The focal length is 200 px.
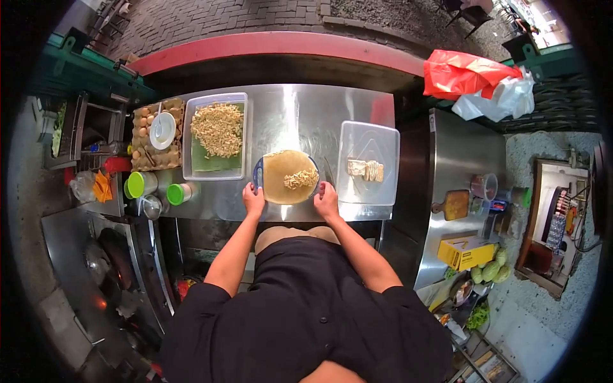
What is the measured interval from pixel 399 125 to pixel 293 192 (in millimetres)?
861

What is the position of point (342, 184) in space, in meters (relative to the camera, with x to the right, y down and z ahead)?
(0.146, -0.026, 0.842)

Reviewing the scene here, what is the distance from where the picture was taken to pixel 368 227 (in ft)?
5.452

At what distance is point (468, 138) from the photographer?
35.77 inches

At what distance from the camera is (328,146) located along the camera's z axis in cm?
80.0

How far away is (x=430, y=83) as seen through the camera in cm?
50.8

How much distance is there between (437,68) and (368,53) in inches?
15.09

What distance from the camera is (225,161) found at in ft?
2.529

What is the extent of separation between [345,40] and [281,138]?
593mm

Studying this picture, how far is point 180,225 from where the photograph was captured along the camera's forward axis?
5.112 ft

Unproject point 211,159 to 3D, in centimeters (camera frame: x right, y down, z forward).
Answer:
(-41.7, -13.5, 76.4)

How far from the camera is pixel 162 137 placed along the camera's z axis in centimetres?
62.8

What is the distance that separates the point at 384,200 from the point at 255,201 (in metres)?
0.552

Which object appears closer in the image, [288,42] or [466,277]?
[288,42]

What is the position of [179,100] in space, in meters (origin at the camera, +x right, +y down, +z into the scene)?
(-0.552, -0.386, 0.639)

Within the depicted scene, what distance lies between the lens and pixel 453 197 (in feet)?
2.635

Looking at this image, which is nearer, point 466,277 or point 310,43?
point 310,43

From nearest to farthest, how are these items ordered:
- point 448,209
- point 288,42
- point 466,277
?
point 288,42 → point 448,209 → point 466,277

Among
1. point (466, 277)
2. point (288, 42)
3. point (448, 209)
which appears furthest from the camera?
point (466, 277)

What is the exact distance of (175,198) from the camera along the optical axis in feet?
2.261

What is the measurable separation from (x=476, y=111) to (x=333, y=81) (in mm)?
735

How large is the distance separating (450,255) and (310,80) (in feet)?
3.795
